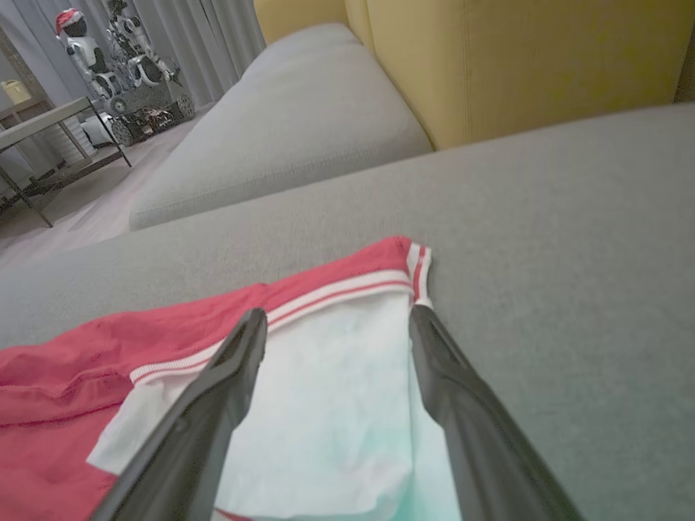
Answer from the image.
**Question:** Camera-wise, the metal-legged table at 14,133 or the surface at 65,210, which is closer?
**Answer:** The metal-legged table at 14,133

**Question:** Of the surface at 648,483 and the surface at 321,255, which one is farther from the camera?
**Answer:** The surface at 321,255

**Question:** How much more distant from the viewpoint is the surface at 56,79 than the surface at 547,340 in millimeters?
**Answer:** 3065 mm

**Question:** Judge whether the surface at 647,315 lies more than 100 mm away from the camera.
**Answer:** Yes

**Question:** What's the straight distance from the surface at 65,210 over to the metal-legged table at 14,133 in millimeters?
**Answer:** 464 mm

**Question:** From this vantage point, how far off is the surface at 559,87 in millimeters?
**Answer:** 476 mm

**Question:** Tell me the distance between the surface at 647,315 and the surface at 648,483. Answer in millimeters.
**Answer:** 82 mm

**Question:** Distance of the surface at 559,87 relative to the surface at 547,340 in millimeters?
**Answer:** 433 mm

